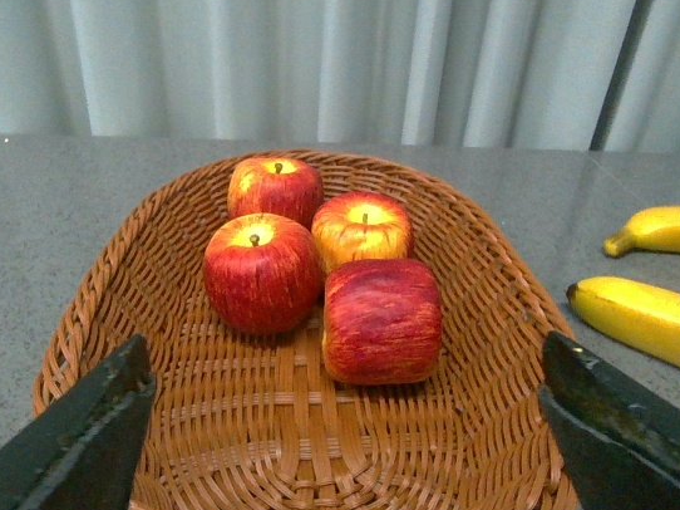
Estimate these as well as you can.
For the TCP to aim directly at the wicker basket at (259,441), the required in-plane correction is 2.4 centimetres to the left and 14.3 centimetres down.
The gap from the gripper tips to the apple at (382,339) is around 15.1 centimetres.
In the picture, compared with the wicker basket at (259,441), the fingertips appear higher.
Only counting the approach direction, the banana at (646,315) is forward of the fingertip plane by 16.4 centimetres.
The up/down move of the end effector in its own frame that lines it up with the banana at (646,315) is 12.8 centimetres down.
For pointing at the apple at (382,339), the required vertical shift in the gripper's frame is down.
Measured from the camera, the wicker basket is 24.7 centimetres away.
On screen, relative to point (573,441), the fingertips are higher.
